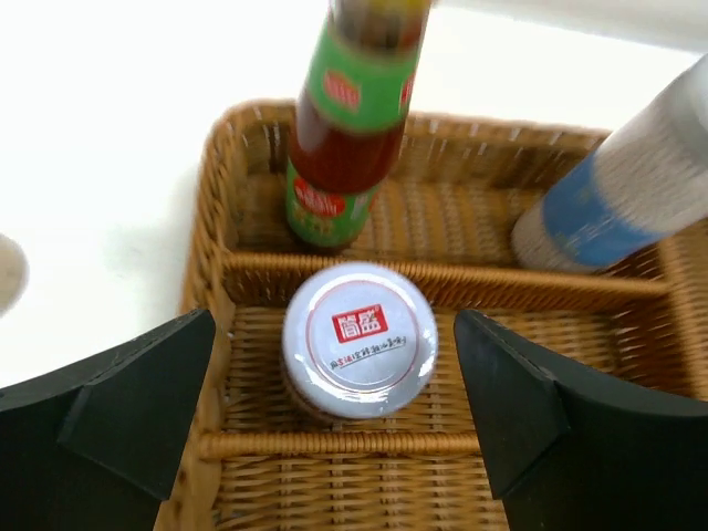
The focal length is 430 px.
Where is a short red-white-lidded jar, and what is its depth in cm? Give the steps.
Position in the image: (360, 331)
Endpoints: (360, 262), (360, 418)
Span in the image = 418 - 262 = 156 px
True span ≈ 6.1 cm
Depth = focal length × true span / span in the image = 430 × 6.1 / 156 = 16.8 cm
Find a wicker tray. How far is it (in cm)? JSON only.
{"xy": [263, 467], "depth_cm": 23.0}
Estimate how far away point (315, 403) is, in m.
0.163
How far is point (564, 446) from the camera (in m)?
0.073
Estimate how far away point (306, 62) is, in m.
0.348
